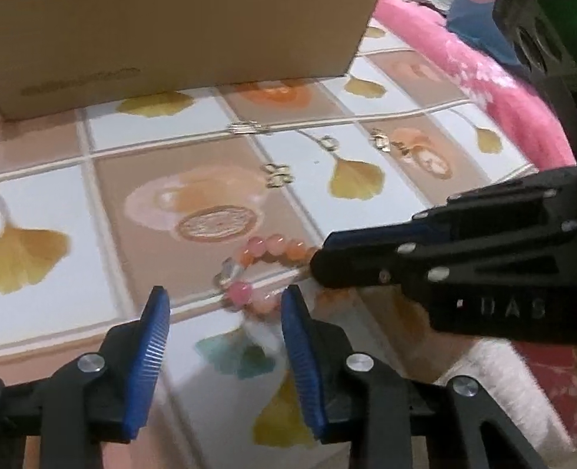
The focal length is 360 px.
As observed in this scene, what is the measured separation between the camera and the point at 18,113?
16.3 cm

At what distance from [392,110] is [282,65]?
0.365 ft

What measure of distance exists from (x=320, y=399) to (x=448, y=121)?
1.084ft

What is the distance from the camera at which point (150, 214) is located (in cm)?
16.2

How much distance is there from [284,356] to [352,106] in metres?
0.22

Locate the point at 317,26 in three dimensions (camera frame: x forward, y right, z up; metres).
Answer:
(0.246, 0.028, 0.158)

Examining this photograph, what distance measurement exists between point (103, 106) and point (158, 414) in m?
0.18

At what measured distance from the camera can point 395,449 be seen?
56 mm

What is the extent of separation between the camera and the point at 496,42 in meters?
0.54

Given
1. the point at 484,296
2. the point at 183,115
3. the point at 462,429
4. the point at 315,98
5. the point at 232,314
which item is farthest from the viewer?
the point at 315,98

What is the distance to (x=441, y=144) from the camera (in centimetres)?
30.1

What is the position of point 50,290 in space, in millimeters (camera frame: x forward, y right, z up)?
(123, -95, -25)

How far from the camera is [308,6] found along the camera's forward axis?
0.737 feet

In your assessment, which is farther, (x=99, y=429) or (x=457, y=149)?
(x=457, y=149)

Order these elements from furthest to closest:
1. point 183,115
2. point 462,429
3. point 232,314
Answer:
1. point 183,115
2. point 232,314
3. point 462,429

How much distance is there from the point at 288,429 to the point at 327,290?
6.5 cm

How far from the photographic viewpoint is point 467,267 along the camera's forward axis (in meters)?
0.09

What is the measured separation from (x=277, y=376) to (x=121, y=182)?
0.12 m

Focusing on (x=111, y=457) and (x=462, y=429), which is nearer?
(x=462, y=429)

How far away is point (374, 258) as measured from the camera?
0.14m

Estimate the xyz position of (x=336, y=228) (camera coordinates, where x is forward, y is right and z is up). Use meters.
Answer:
(0.195, 0.026, 0.003)

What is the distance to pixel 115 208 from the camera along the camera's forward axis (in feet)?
0.52

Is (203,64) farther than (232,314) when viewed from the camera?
Yes
